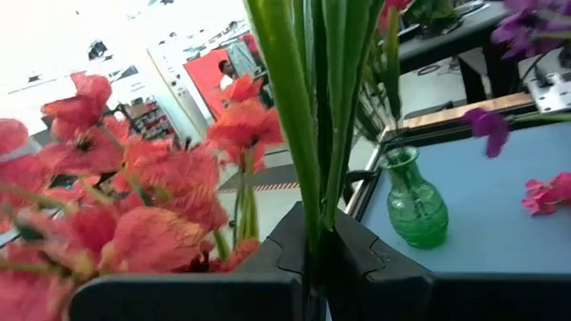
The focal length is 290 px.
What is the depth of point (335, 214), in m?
0.085
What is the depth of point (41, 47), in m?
3.870
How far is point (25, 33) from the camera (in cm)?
373.0
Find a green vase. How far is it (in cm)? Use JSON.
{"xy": [415, 201], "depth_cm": 36.6}
